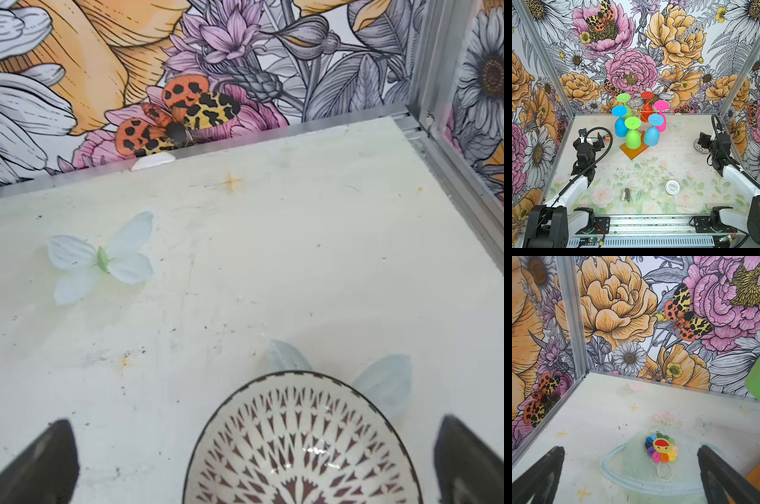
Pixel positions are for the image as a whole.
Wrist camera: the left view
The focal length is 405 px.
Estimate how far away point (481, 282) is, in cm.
32.5
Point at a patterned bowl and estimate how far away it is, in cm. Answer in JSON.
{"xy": [304, 472], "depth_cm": 23.9}
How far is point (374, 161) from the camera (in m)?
0.429
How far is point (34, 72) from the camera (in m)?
0.410
